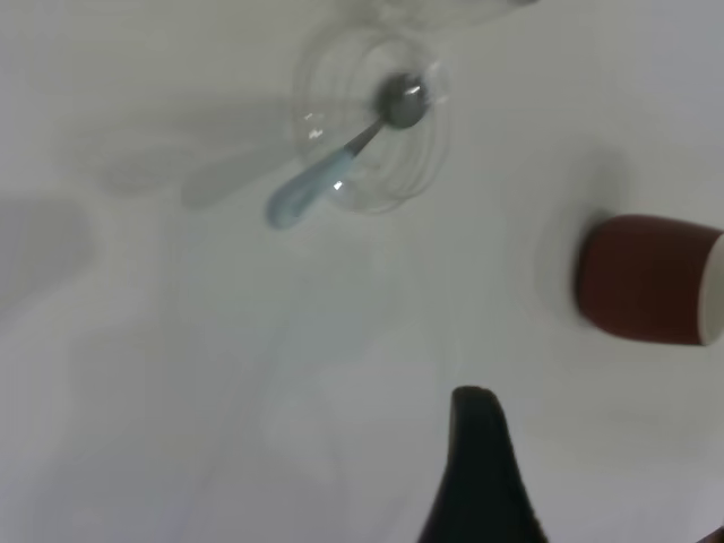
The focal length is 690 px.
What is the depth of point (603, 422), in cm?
57.8
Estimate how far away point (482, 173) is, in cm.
41.1
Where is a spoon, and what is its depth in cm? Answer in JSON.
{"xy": [403, 101], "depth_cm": 35.3}
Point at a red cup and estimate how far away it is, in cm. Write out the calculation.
Location: (649, 285)
Edge pixels: (647, 340), (656, 217)
Size in the image = √((656 − 647)² + (340 − 217)²) = 123 px
Actual size ≈ 8.6 cm
Distance = focal length × actual size / size in the image = 690 × 8.6 / 123 = 48.2 cm
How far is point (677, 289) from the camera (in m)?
0.448
